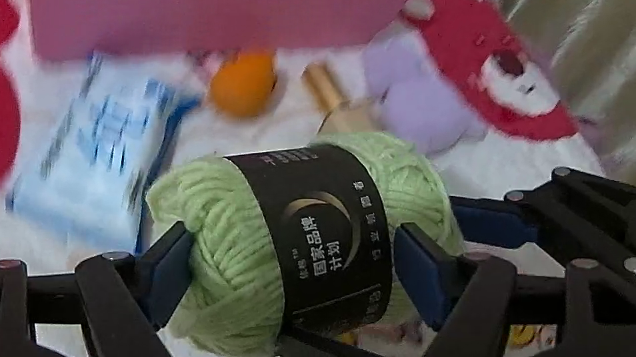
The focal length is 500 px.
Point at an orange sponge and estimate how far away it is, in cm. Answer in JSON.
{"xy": [245, 85], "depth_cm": 33.1}
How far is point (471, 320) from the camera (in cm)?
7.5
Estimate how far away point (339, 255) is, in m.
0.14
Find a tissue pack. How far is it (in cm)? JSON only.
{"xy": [103, 159], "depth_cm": 27.8}
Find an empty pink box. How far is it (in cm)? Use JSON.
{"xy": [216, 5], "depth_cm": 33.8}
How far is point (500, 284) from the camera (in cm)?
8.6
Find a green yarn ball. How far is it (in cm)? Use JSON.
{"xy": [308, 238], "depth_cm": 13.8}
